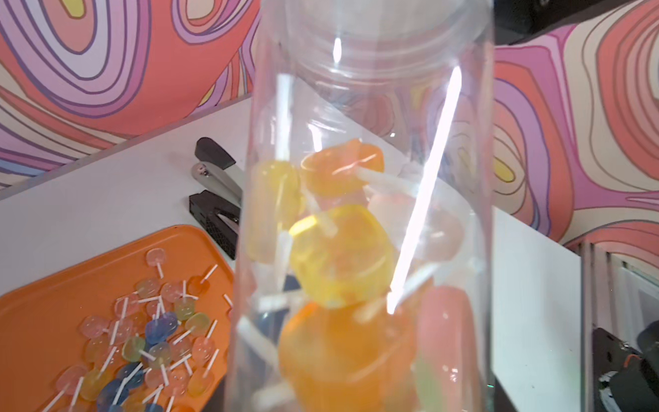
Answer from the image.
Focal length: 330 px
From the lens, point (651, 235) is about 598 mm away.
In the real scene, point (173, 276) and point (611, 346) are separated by 600 mm, point to point.
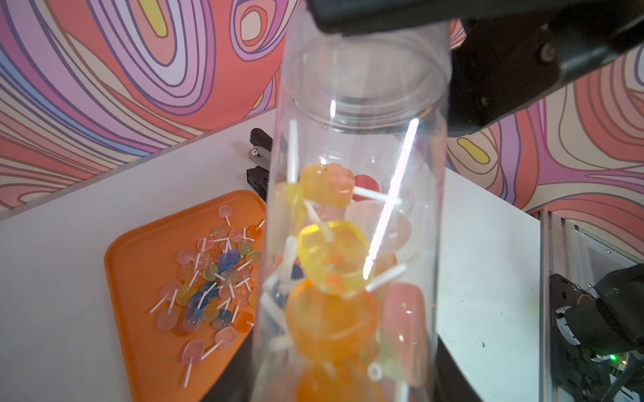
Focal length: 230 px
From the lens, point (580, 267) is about 463 mm away.
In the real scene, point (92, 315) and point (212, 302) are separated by 134 mm, point to point.
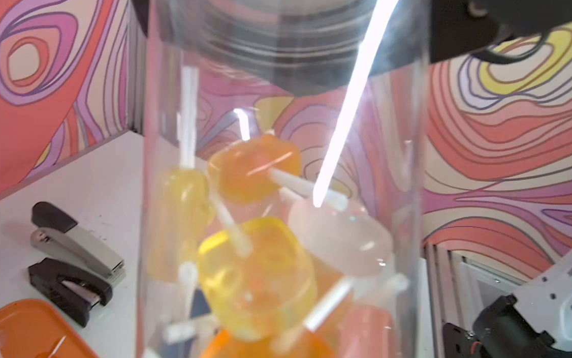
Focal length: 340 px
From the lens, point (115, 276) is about 438 mm away.
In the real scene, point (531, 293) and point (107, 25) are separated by 798 mm, point to point.
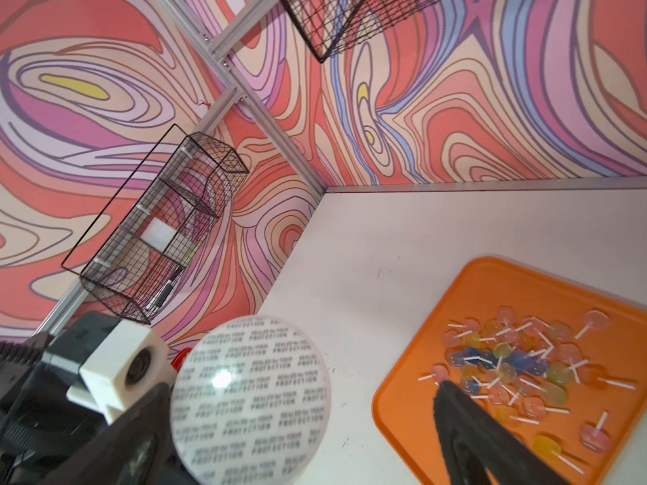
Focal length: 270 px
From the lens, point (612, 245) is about 389 mm away.
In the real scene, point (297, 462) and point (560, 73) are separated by 519 mm, point to point.
